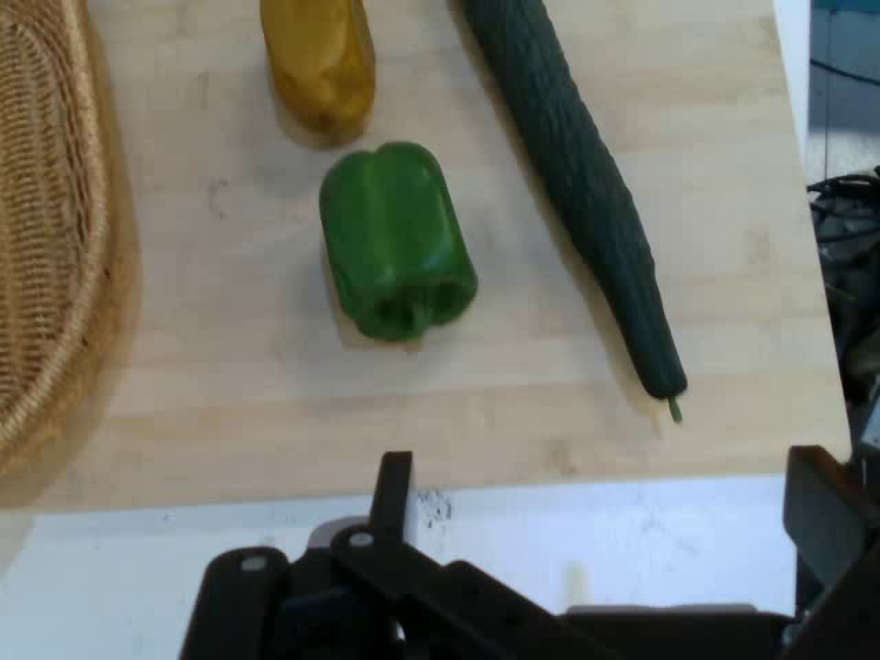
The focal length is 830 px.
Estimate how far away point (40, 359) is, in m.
0.412
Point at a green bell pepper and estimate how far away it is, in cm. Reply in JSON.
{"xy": [396, 244], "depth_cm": 36.1}
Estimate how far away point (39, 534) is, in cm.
44.3
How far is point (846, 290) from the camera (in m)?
1.185
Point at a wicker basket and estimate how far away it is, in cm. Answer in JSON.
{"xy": [48, 234], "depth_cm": 43.1}
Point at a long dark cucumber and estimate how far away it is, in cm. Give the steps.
Position in the image: (583, 176)
Edge pixels: (557, 215), (624, 184)
Span in the image = √((624 − 557)² + (215 − 184)²) = 74 px
Real span ≈ 3.5 cm
Distance from the camera = focal length × real span / span in the image = 830 × 3.5 / 74 = 39.3 cm
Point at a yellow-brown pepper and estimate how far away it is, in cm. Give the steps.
Position in the image: (319, 62)
Edge pixels: (271, 72), (374, 72)
Span in the image = 374 − 271 = 103 px
Real span ≈ 5.1 cm
Distance from the camera = focal length × real span / span in the image = 830 × 5.1 / 103 = 41.1 cm
